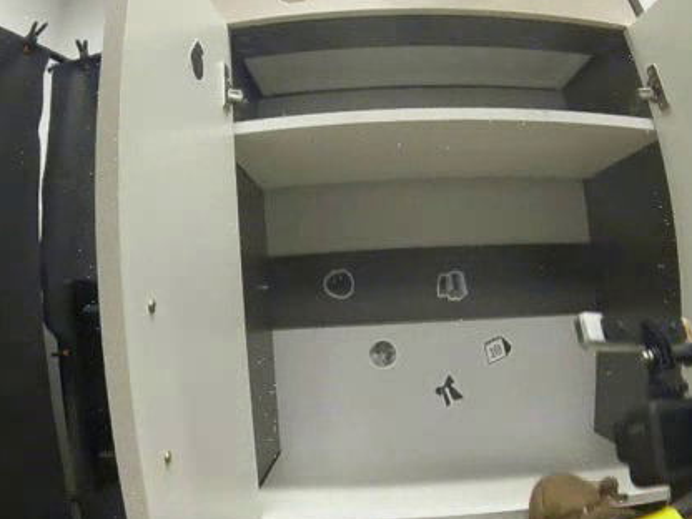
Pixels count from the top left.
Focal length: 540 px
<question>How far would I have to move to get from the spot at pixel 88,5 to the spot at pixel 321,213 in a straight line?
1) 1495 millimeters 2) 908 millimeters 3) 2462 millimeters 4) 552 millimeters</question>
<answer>1) 1495 millimeters</answer>
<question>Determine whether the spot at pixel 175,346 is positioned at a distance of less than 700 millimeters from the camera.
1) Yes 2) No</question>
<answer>1) Yes</answer>
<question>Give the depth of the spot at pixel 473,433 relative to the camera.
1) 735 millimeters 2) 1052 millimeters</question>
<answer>1) 735 millimeters</answer>
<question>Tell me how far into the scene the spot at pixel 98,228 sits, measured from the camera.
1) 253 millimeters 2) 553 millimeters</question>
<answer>1) 253 millimeters</answer>
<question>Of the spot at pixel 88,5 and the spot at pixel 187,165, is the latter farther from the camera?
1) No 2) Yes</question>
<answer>1) No</answer>
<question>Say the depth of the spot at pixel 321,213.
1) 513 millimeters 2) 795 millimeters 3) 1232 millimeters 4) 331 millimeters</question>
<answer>2) 795 millimeters</answer>
